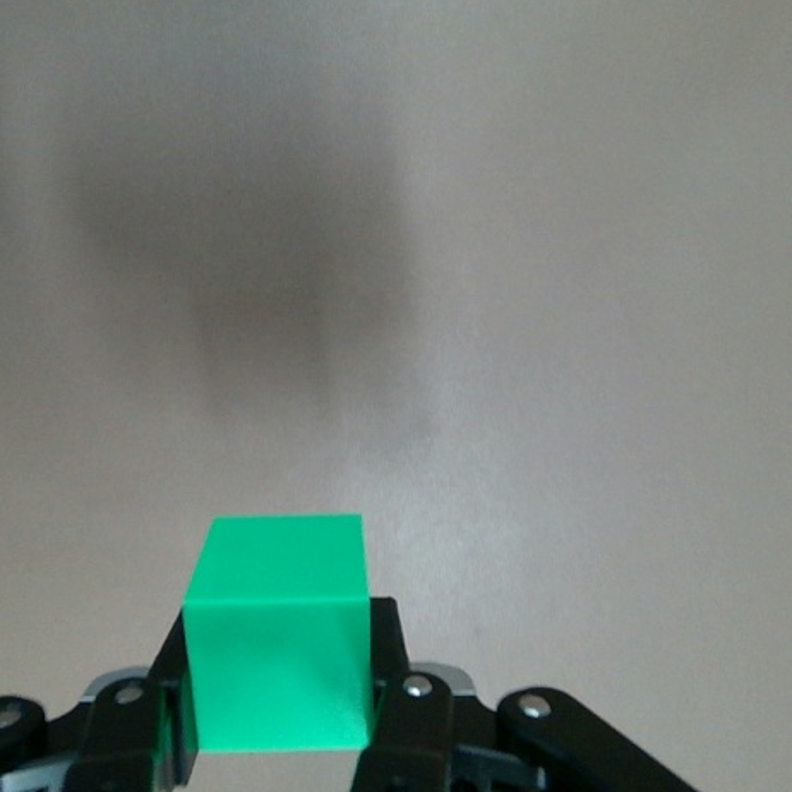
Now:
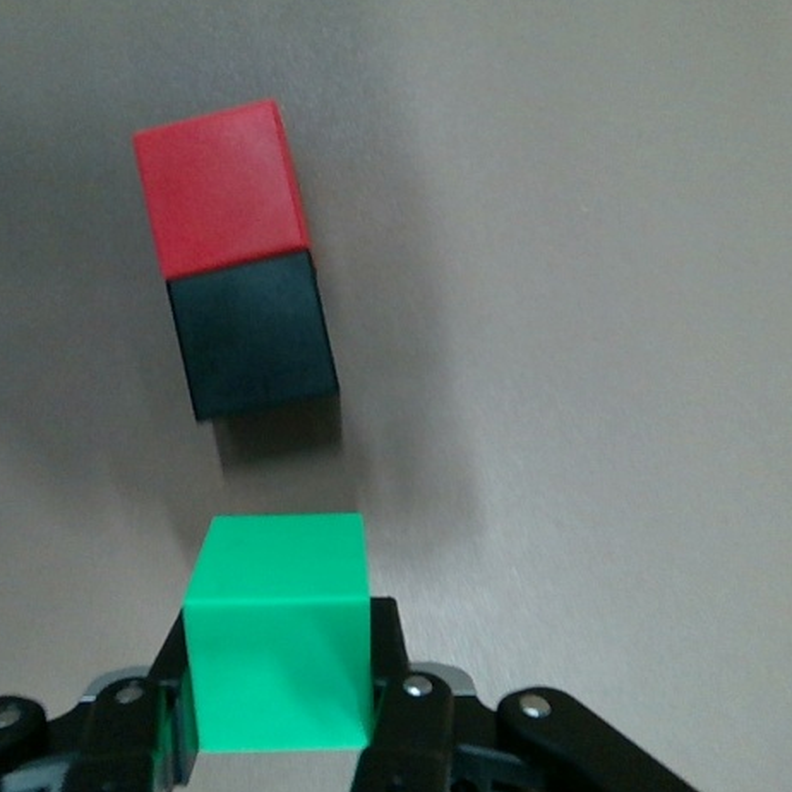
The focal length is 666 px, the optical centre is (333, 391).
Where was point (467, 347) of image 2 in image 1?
out of view
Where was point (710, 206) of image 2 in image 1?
out of view
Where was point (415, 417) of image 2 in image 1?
out of view
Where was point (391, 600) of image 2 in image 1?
on the gripper
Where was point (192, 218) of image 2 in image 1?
out of view
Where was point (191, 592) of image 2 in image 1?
moved
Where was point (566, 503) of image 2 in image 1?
out of view
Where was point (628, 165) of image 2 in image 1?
out of view
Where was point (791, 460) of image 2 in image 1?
out of view
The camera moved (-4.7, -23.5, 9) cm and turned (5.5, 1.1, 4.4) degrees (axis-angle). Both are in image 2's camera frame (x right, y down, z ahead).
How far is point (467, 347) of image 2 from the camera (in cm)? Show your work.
Same point in image 1: out of view, so can't triangulate
Estimated depth ≈ 18.8 cm
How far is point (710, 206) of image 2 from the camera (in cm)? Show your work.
Same point in image 1: out of view, so can't triangulate
Estimated depth ≈ 18.6 cm
